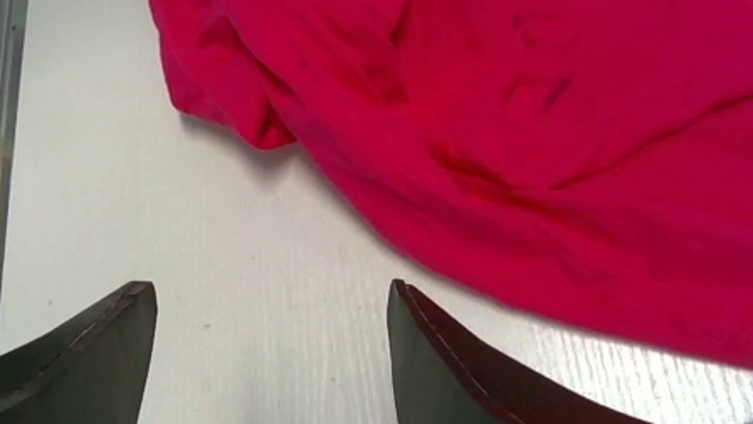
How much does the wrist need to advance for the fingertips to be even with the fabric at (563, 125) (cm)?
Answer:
14.6
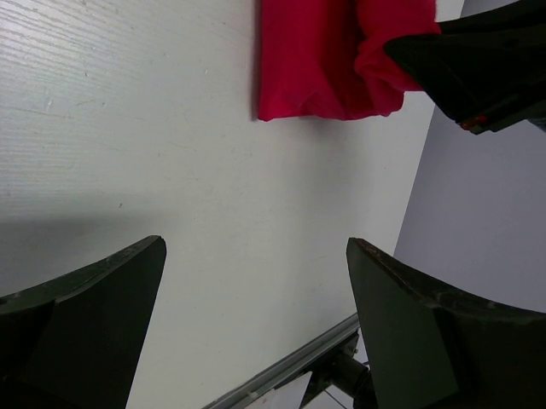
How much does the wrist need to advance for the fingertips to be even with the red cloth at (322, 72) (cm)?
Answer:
20.0
